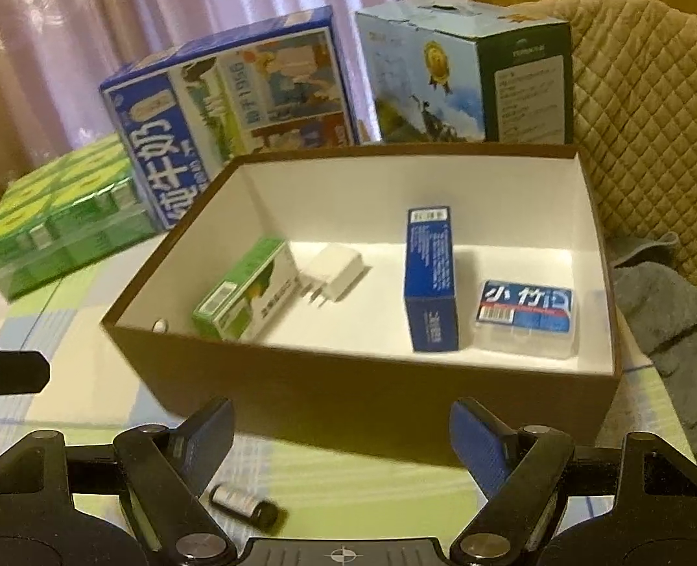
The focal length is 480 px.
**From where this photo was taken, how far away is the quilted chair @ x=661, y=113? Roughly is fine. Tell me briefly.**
Somewhere near 59 cm.

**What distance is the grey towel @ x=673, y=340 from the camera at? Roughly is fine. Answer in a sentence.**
The depth is 60 cm.

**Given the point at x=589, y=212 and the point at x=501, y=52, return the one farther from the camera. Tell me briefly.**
The point at x=501, y=52, I'd say.

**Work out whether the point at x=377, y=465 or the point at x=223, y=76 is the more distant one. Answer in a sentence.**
It's the point at x=223, y=76.

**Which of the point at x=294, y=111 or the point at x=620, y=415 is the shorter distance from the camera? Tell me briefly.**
Closer: the point at x=620, y=415

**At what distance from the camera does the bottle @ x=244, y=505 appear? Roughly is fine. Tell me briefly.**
30 cm or so.

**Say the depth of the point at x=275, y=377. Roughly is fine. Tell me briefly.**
Looks like 29 cm.

